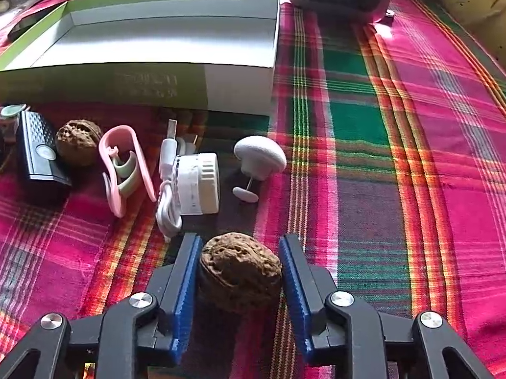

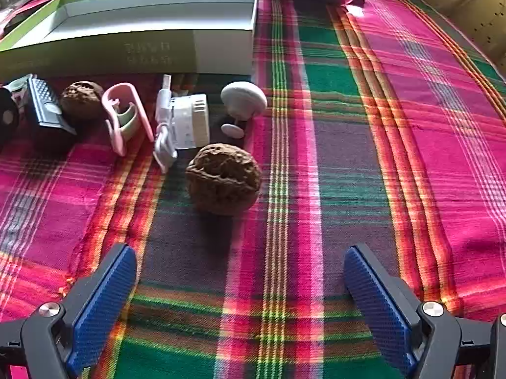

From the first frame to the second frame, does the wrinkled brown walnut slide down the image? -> no
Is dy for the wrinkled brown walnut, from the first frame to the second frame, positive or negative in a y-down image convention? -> negative
